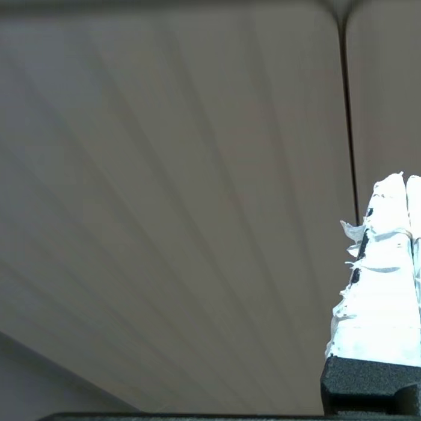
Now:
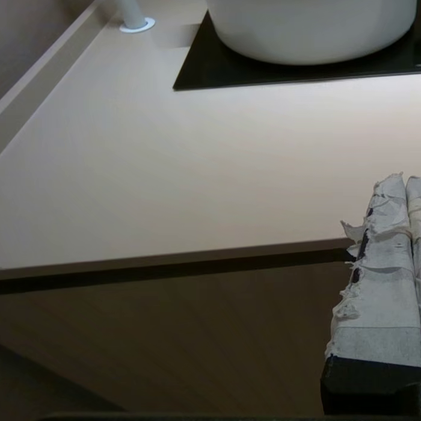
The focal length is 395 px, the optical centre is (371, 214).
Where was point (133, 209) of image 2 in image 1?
out of view
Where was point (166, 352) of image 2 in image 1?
[53, 230]
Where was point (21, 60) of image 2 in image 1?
out of view
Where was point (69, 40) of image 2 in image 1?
out of view
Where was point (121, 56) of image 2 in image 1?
out of view
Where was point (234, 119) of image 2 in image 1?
out of view
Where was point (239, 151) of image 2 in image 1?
out of view
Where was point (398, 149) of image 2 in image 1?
out of view
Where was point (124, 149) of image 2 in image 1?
out of view
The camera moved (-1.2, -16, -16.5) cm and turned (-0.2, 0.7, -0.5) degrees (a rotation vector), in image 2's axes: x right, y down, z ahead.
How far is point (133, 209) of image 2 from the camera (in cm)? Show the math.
Match in image 1: out of view, so can't triangulate
Estimated depth ≈ 38.6 cm
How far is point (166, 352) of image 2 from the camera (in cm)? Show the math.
Match in image 1: (53, 230)
Lens distortion: small
With the camera's turn undone = (53, 230) rotated by (0.2, -0.7, 0.5) degrees = (45, 226)
Disparity in y = 226 − 352 = -126 px
Pixels from centre = 226 − 214 = 12 px
Depth = (focal length × move down − pixels from centre × move ahead) ÷ disparity = (395 × (-16) − 12 × (-16.5)) ÷ (-126) = (-6320 − (-198)) ÷ (-126) = -6122 ÷ (-126) = 48.6 cm
